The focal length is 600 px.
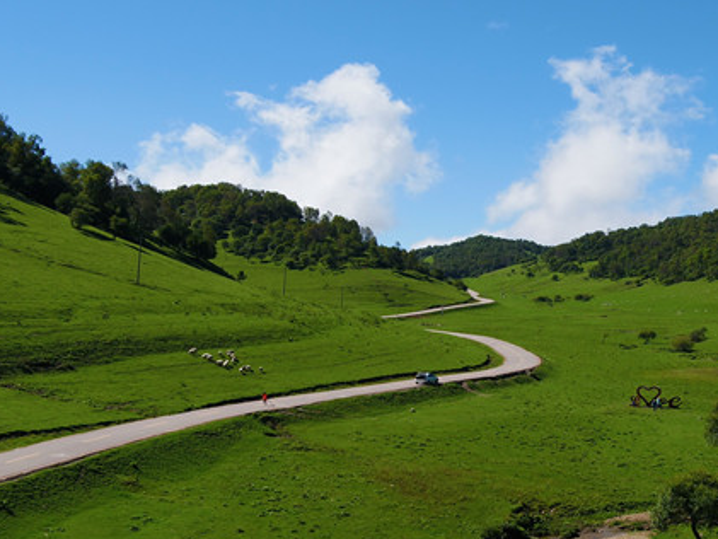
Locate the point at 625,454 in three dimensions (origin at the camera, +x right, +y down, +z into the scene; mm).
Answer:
(26493, 18454, 57408)

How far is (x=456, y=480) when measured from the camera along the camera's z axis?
1970 inches

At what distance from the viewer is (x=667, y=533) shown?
40.6m

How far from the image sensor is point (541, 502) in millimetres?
46422

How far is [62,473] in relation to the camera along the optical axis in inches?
1775

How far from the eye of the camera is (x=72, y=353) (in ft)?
257

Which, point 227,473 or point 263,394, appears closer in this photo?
point 227,473

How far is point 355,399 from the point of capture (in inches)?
2905

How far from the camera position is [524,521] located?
4360cm

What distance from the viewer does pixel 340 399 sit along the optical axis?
240ft

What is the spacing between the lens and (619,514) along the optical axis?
44837mm

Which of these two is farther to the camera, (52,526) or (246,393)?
(246,393)

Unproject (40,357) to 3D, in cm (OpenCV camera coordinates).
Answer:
(-3787, 1063, 7573)

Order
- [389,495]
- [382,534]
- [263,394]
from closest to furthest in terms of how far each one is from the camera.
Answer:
1. [382,534]
2. [389,495]
3. [263,394]

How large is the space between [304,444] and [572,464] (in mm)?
25582

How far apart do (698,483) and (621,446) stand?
76.4 ft

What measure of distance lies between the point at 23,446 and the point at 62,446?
2.95m

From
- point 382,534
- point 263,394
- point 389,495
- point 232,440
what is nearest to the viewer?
point 382,534

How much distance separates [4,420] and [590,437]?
5703 cm

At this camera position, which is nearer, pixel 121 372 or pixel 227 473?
pixel 227 473

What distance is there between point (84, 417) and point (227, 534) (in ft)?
91.5

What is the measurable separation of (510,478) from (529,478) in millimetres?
1788

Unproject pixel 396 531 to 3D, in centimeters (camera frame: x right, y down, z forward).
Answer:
(257, 1761, 3996)
